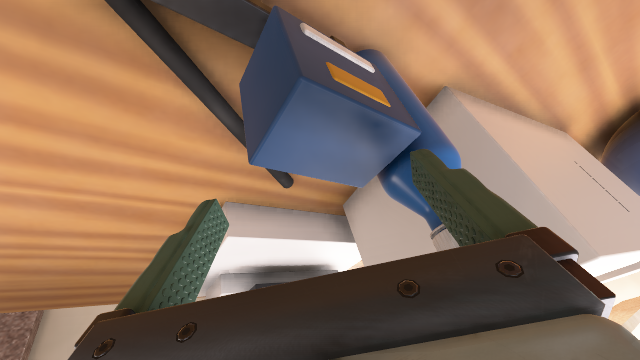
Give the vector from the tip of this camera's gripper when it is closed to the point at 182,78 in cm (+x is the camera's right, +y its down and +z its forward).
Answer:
(-10.9, -8.8, 6.3)

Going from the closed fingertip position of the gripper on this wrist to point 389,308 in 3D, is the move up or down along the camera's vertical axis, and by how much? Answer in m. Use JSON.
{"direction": "down", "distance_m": 0.020}

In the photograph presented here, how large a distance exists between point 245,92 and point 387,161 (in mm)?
105

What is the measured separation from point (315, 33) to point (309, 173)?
3.32 inches

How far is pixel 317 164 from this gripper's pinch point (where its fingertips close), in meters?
0.019

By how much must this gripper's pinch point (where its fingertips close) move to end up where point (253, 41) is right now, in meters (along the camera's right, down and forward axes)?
(-0.048, -0.113, 0.052)

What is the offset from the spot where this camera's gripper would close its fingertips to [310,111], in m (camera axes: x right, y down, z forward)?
(-0.001, -0.039, -0.023)

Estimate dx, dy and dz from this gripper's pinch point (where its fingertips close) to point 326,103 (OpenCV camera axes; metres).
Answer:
(0.006, -0.043, -0.025)

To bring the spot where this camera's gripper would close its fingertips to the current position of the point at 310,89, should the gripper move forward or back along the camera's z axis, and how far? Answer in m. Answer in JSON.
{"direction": "back", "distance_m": 0.033}

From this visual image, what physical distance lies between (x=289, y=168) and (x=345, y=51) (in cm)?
8.5

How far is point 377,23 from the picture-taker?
0.789 feet

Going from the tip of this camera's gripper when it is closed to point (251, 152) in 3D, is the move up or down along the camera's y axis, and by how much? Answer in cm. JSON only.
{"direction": "up", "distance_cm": 2.1}

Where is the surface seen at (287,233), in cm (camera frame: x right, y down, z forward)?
(-5.1, 8.4, 41.8)

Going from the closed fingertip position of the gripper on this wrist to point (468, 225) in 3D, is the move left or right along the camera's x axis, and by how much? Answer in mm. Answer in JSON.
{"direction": "right", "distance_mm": 55}

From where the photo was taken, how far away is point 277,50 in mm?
141

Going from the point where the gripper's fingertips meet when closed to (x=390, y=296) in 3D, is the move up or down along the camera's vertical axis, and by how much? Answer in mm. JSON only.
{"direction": "down", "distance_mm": 18}

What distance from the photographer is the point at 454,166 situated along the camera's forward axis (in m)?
0.178

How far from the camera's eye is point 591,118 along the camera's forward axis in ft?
1.531

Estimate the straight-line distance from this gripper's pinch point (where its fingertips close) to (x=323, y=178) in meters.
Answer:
0.025

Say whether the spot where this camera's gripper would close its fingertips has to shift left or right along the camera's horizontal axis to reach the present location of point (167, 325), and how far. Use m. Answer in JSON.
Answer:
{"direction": "left", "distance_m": 0.033}
